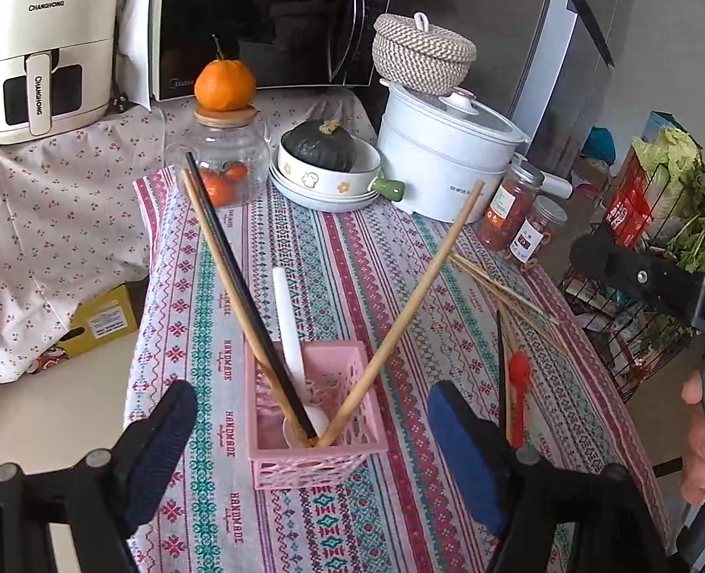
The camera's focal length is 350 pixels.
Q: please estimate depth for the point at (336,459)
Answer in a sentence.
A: I'd say 19.4 cm.
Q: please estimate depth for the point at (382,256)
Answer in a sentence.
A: I'd say 46.2 cm.
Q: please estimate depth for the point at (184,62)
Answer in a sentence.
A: I'd say 39.3 cm.
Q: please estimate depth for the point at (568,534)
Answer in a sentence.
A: I'd say 23.6 cm.
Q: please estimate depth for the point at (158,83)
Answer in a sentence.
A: I'd say 38.6 cm.
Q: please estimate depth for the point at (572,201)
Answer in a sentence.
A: I'd say 203.6 cm.
